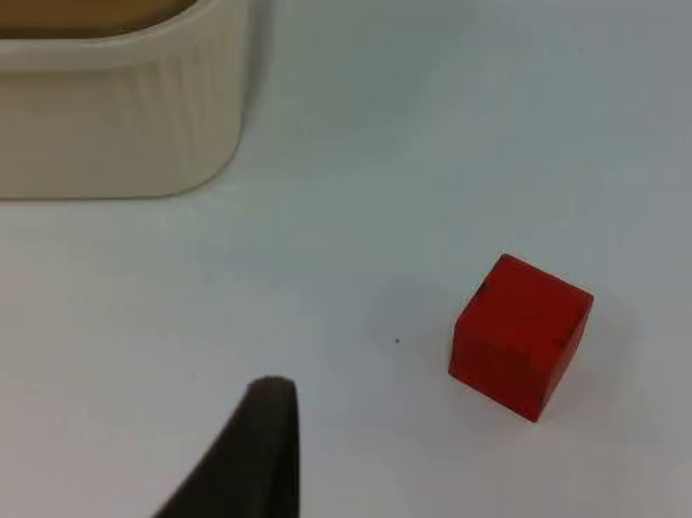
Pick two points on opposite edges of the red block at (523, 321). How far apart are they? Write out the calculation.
True size ≈ 6.9 cm
Edges: (483, 393), (550, 275)
Size in pixels = sqrt((550 - 483)^2 + (393 - 275)^2) = 136 px
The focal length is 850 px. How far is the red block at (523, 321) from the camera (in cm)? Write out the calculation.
Depth = focal length * true size / size in pixels = 850 * 6.9 / 136 = 43.1 cm
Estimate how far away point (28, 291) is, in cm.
49.1
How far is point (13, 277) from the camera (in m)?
0.50
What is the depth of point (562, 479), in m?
0.41
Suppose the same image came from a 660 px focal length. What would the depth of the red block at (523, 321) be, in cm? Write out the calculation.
Depth = focal length * true size / size in pixels = 660 * 6.9 / 136 = 33.5 cm
